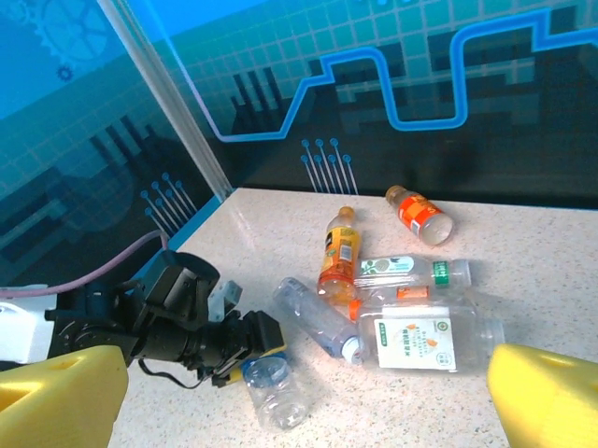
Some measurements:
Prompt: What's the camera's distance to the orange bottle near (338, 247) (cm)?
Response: Estimated at 59.9 centimeters.

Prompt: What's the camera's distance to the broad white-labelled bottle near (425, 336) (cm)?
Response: Estimated at 42.0 centimeters.

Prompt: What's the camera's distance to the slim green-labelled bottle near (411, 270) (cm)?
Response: Estimated at 51.5 centimeters.

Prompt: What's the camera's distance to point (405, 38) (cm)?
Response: Estimated at 54.5 centimeters.

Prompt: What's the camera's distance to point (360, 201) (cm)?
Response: Estimated at 77.7 centimeters.

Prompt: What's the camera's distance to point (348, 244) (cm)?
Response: Estimated at 60.8 centimeters.

